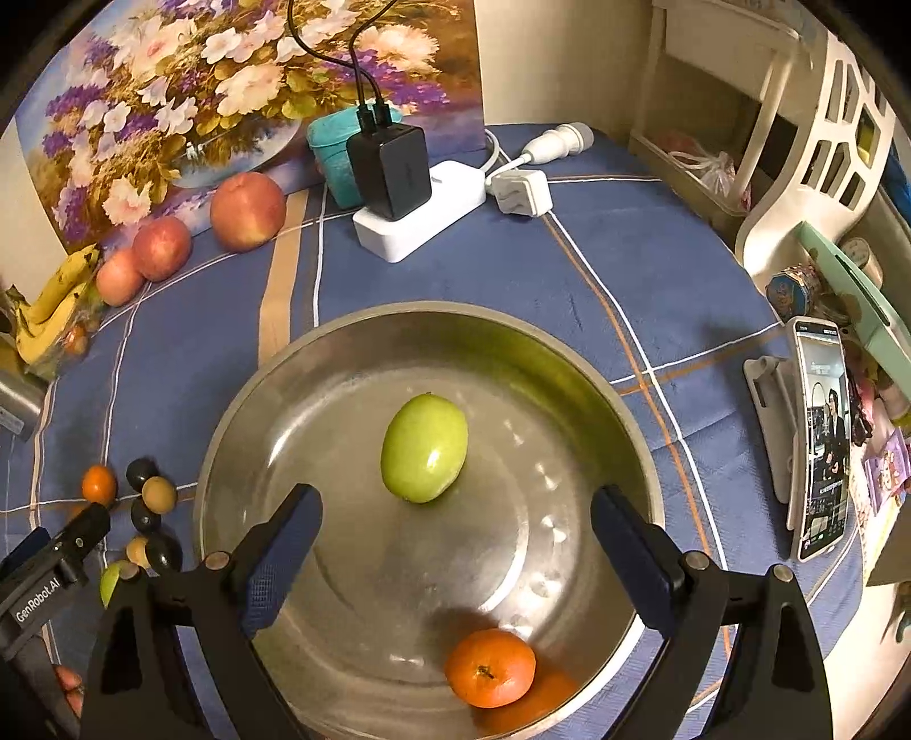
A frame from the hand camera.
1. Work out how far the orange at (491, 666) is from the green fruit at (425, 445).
Roughly 101 mm.
